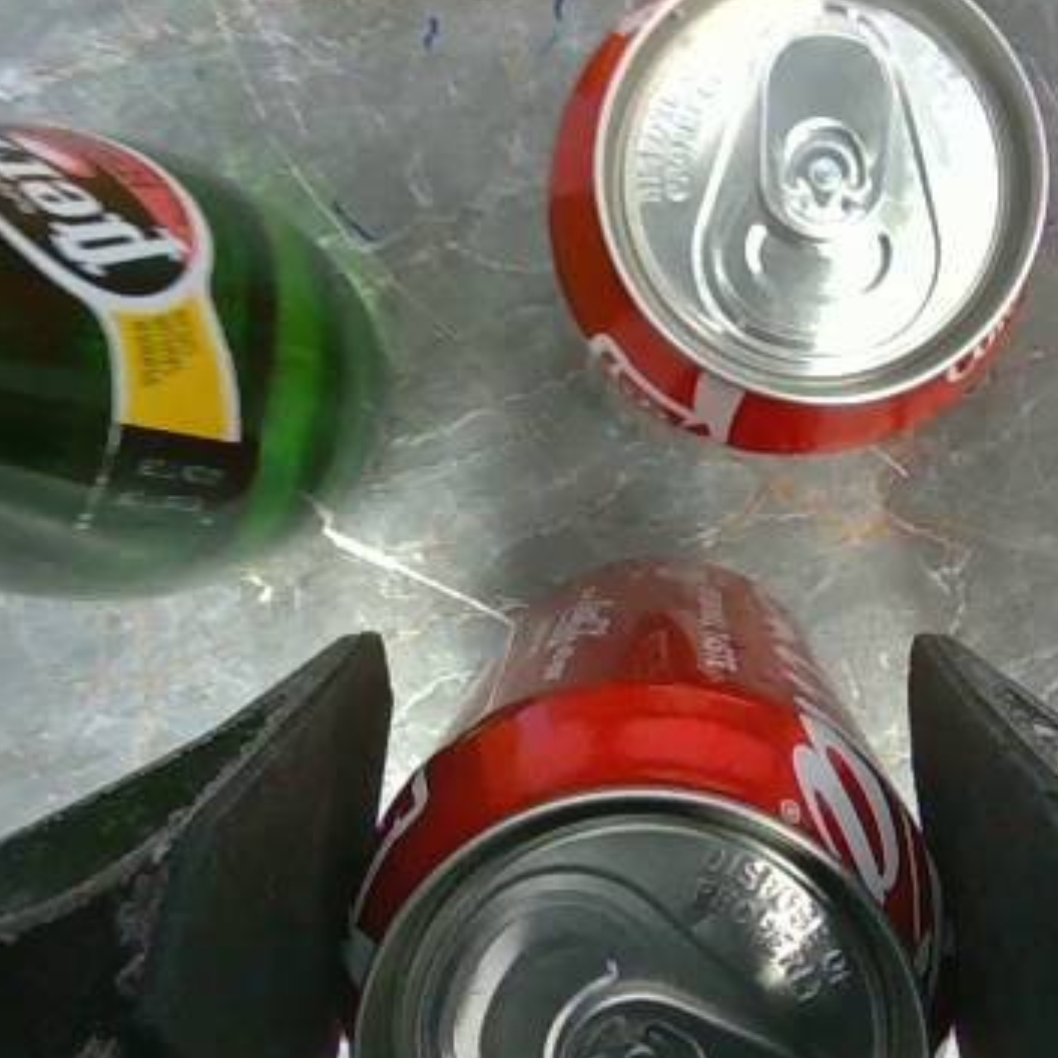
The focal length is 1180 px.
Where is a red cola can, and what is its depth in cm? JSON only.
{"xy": [644, 948], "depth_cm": 10.2}
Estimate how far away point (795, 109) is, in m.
0.136
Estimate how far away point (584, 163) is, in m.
0.137
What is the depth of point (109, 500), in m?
0.131
